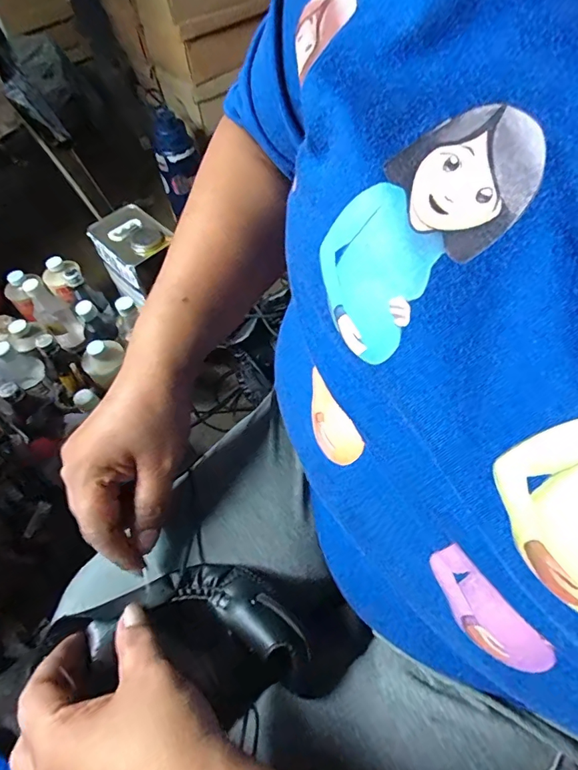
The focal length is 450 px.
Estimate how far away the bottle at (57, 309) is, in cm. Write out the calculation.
Edge pixels: (23, 282), (84, 344)
Physical size ≈ 17.3 cm
Apparent size = √((84 - 23)² + (344 - 282)²) = 87 px
Distance = focal length × physical size / apparent size = 450 × 17.3 / 87 = 89.5 cm
